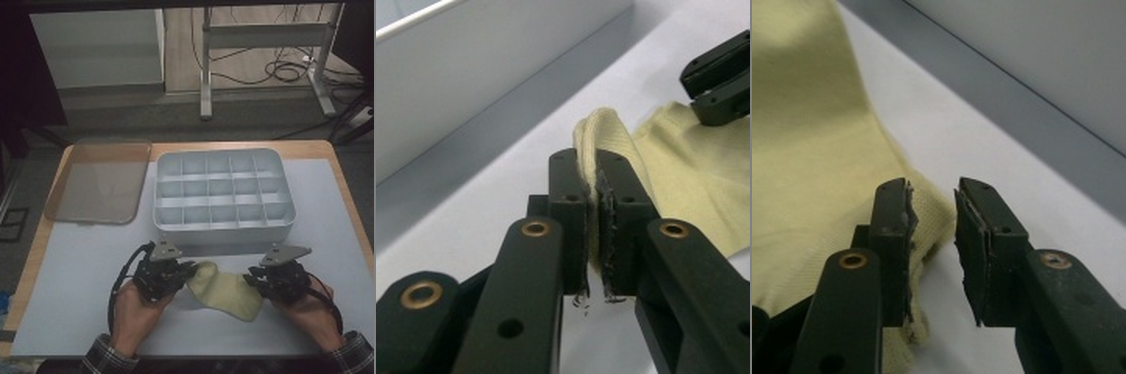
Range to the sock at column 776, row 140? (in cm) 13.6 cm
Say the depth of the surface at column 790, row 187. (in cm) 12.3 cm
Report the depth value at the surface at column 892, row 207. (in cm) 8.1 cm
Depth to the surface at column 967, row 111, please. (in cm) 16.4 cm
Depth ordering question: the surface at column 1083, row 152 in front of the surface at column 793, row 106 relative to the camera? no
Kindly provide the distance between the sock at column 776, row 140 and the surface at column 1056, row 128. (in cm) 12.6 cm
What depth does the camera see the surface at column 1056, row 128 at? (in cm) 16.3 cm
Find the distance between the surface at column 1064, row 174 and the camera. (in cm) 15.1 cm
